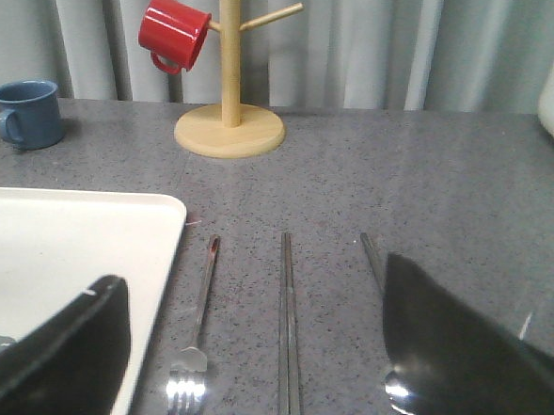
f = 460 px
Operator: Measure the gap from the fingertips to the fork at x=184, y=389.
Robot: 9 in.
Operator: Quick one: fingertip distance to the tray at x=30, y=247?
Robot: 14 in.
